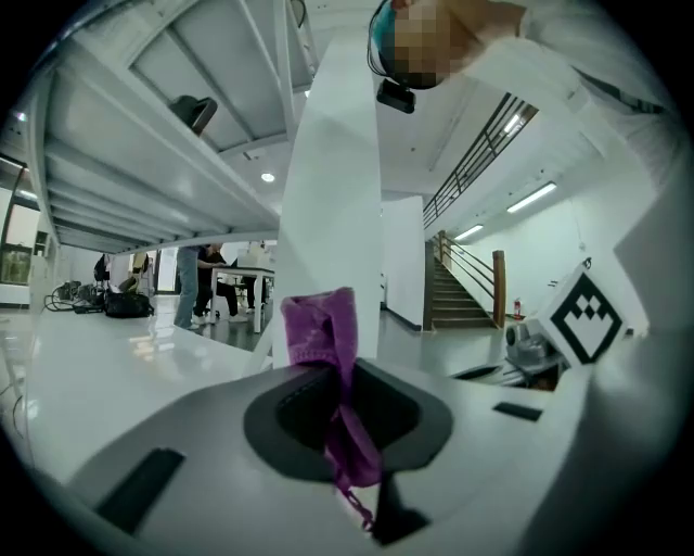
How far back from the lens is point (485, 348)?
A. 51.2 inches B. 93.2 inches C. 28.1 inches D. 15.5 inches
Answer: A
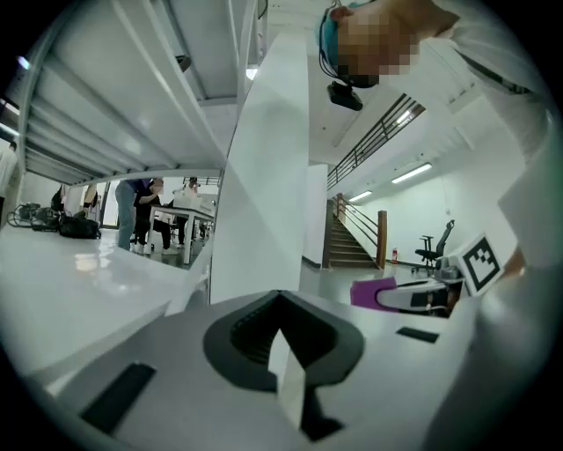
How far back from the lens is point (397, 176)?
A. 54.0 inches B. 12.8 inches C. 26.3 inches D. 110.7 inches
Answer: D
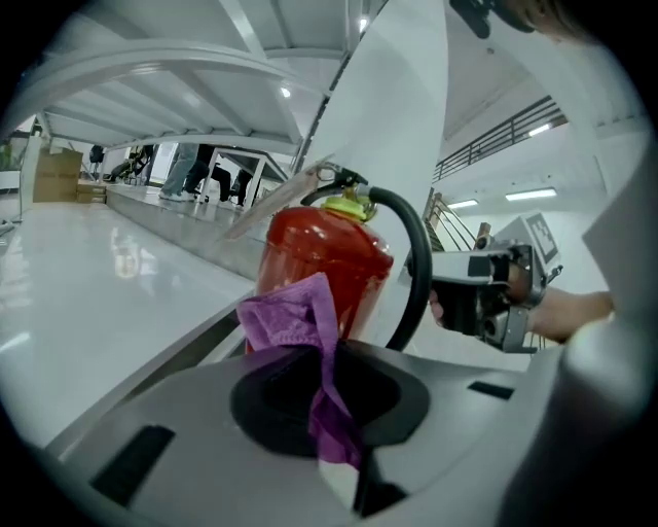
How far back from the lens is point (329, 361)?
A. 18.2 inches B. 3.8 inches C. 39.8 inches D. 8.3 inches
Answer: B
